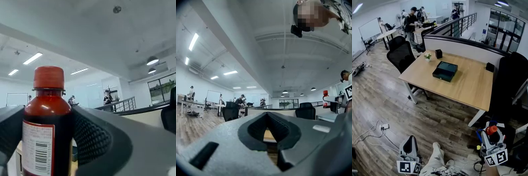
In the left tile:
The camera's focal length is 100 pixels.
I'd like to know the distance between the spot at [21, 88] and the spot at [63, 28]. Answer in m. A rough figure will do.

around 6.0 metres

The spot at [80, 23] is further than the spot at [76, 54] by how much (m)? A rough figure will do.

around 0.5 metres

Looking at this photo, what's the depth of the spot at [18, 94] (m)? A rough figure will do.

around 4.3 metres

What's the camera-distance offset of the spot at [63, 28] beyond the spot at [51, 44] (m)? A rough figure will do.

around 0.4 metres

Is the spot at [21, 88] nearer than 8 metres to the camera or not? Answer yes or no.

yes

